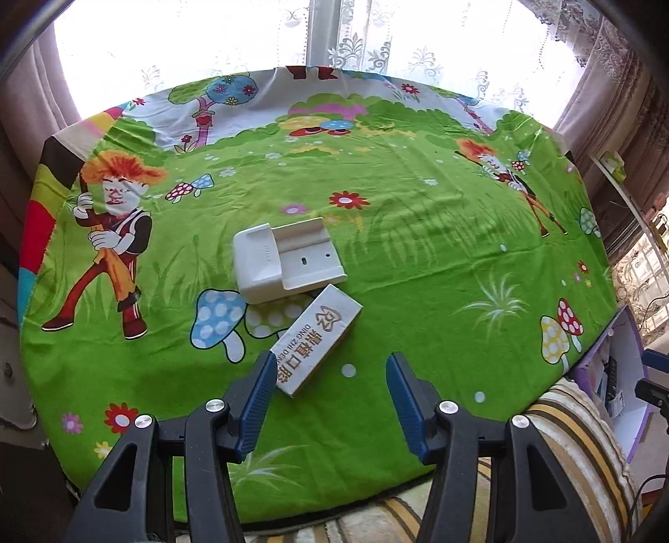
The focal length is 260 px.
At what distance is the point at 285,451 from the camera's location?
145 mm

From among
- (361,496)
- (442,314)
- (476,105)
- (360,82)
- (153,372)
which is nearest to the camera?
(361,496)

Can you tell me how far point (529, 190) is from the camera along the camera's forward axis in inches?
13.79

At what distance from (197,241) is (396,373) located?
0.697 feet

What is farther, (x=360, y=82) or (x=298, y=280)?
(x=360, y=82)

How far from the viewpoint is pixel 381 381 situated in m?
0.174

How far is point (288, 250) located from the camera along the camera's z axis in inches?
8.61

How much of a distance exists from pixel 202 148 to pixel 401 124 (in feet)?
1.132

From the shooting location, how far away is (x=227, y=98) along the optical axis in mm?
349

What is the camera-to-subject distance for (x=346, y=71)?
40.9 cm

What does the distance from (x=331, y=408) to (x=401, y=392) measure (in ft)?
0.279

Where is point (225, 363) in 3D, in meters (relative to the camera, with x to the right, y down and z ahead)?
(-0.074, 0.053, 0.168)

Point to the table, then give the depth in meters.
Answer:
(418,259), 0.231 meters

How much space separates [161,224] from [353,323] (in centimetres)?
22.5

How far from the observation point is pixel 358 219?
9.83 inches

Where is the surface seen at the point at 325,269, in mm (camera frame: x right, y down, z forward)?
(-4, -16, 210)

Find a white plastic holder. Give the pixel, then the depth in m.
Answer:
(289,259), 0.215 m

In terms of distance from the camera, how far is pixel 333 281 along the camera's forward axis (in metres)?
0.200

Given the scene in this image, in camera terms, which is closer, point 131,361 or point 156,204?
point 131,361
